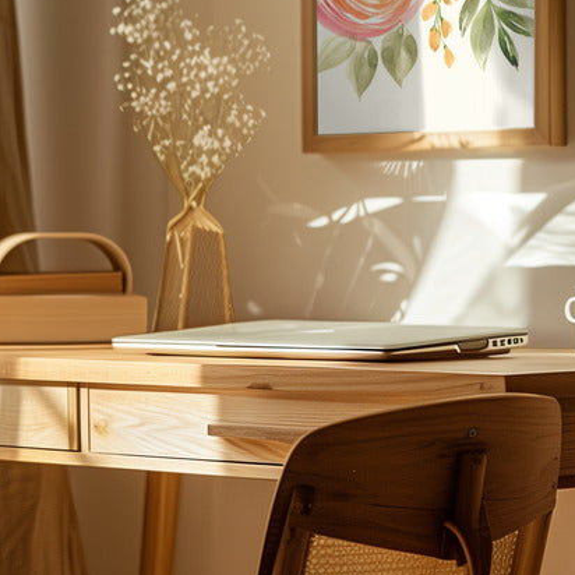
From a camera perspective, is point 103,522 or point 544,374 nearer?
point 544,374

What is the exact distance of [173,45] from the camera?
264 cm

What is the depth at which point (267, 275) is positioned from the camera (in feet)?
8.61

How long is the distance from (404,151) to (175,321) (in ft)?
1.27

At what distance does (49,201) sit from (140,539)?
1.79 ft

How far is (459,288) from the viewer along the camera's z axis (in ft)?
8.03

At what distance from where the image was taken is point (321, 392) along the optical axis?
1.88 meters

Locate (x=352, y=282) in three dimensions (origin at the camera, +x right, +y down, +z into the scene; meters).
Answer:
(0.09, -0.01, 2.55)

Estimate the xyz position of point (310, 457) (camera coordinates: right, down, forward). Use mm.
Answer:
(18, 134, 1456)

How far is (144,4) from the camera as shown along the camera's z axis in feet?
8.35

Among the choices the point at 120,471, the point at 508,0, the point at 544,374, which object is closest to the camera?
the point at 544,374

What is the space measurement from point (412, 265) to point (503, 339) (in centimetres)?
40

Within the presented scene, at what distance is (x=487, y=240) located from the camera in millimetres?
2421

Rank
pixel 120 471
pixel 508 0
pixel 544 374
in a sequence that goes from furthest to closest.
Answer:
pixel 120 471, pixel 508 0, pixel 544 374

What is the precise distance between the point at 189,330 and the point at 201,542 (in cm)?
53

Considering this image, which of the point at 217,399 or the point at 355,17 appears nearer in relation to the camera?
the point at 217,399

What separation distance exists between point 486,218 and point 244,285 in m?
0.40

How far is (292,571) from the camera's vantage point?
150cm

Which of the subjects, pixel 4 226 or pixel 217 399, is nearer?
pixel 217 399

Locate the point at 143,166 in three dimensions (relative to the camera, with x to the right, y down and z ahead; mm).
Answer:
(-220, -184, 2764)

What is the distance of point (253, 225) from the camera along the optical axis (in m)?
2.64

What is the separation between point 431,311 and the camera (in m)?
2.47

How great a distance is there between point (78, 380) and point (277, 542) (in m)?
0.64
